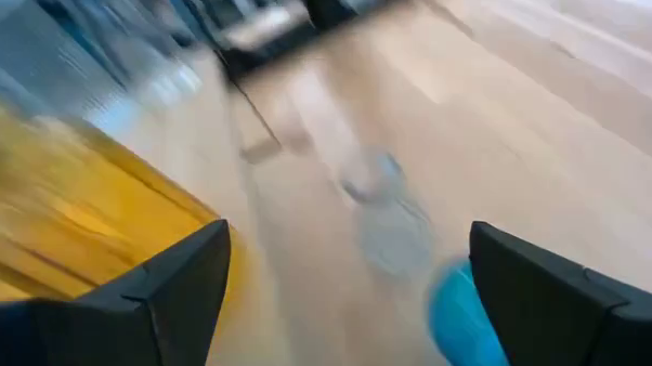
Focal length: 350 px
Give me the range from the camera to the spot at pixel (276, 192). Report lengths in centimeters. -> 41.3 cm.
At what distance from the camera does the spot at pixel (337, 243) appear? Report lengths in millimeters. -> 343 mm.
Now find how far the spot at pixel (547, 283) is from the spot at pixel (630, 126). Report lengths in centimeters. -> 32.4 cm.
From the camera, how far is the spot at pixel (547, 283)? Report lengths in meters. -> 0.077 m.
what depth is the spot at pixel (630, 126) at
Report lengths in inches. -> 12.1 in.
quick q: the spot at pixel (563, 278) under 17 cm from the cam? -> Yep.
